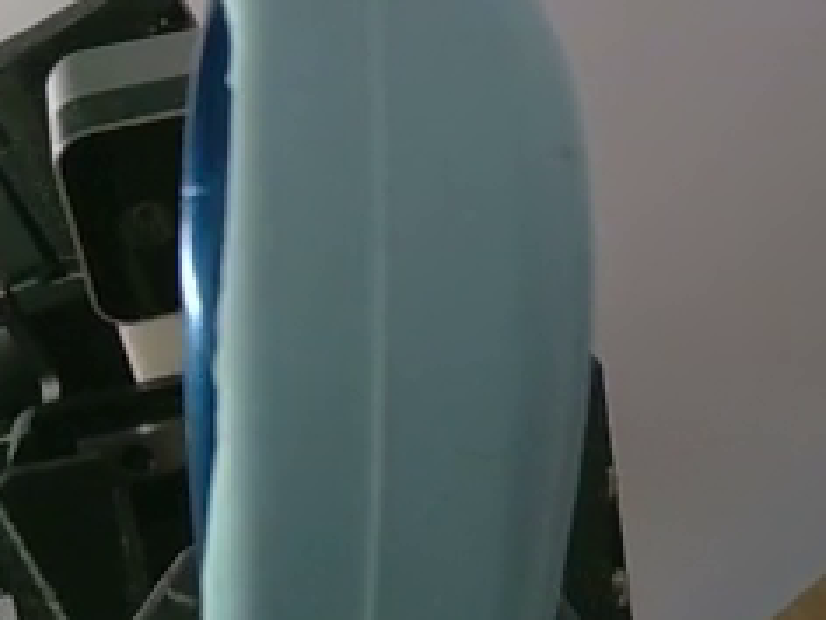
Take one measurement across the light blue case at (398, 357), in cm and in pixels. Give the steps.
Real size ≈ 1.6 cm
Opposite edges: (190, 357), (586, 357)
Apparent size = 586 - 190 = 396 px
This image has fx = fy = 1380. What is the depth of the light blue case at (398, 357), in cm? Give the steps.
Distance from the camera = focal length * real size / apparent size = 1380 * 1.6 / 396 = 5.6 cm
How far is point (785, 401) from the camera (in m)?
0.81
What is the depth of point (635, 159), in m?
0.80
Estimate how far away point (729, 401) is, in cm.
81.6
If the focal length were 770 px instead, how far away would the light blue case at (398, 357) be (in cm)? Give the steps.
Distance from the camera = focal length * real size / apparent size = 770 * 1.6 / 396 = 3.1 cm
